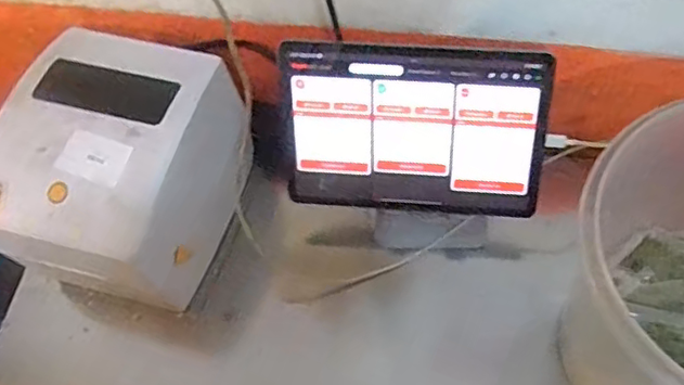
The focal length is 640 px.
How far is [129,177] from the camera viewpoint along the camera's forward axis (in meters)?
0.57

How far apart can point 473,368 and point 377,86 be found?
0.90m

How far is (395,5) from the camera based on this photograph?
630mm

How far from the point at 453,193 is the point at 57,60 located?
0.40m

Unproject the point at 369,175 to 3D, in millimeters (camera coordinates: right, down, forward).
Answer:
(29, -17, 646)

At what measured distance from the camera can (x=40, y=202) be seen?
0.58 metres

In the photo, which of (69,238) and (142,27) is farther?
(142,27)

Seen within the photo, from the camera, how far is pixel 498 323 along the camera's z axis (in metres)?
1.32

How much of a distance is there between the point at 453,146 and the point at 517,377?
76.0 cm

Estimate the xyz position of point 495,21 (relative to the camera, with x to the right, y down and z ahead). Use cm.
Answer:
(14.4, -15.8, 59.9)

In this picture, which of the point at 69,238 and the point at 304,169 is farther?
the point at 304,169

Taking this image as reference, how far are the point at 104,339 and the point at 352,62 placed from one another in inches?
14.70

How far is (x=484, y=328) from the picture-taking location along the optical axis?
132.6cm

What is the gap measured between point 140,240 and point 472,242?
1.116 feet

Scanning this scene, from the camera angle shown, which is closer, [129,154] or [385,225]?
[129,154]

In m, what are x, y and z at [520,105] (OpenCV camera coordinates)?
(0.166, -0.080, 0.587)

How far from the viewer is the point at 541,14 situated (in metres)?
0.58

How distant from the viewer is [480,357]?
1.32m

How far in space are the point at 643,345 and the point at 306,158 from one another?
0.37 m

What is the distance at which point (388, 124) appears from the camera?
62.4 cm

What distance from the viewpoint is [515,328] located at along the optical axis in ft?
4.26
